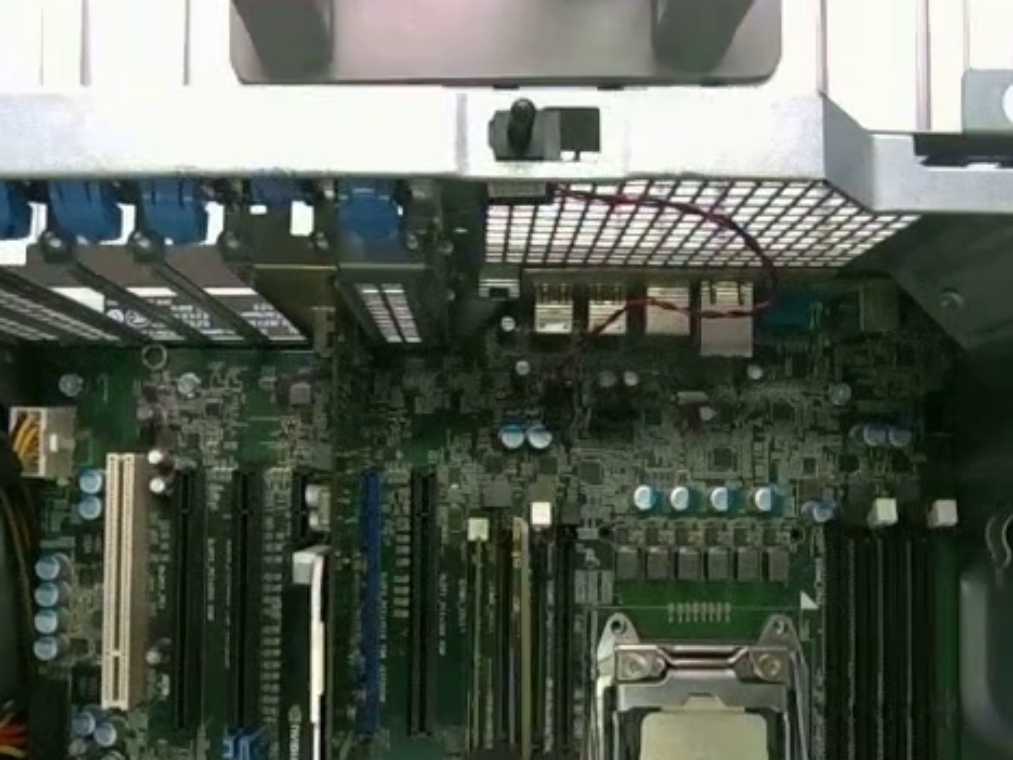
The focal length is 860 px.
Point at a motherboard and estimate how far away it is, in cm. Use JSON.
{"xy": [343, 568], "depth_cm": 23.8}
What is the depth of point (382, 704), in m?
0.30
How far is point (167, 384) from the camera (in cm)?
30.2
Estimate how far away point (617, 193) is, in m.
0.20
